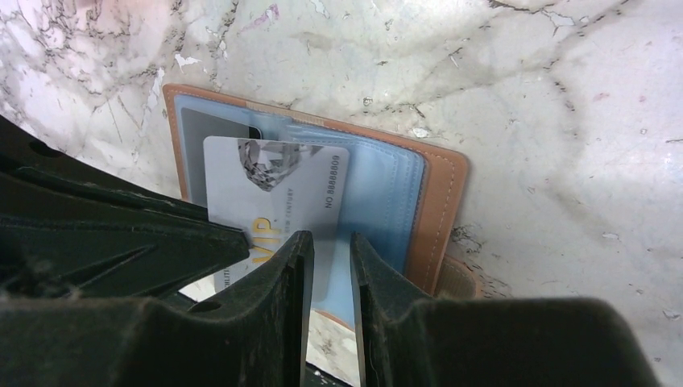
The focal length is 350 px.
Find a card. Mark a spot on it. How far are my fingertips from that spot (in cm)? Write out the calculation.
Where the fingertips would meet: pixel (331, 240), depth: about 14.9 cm
Card: pixel (274, 179), depth: about 14.0 cm
Forward = object depth - fingertip depth = 14.0 - 14.9 = -0.9 cm
Right of the fingertips: about -2.3 cm
Down from the fingertips: about -2.5 cm
Straight-line distance = sqrt(forward^2 + right^2 + down^2) = sqrt((-0.9)^2 + (-2.3)^2 + (-2.5)^2) = 3.5 cm
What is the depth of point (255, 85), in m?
0.16
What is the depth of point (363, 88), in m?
0.13
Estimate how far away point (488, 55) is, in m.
0.10
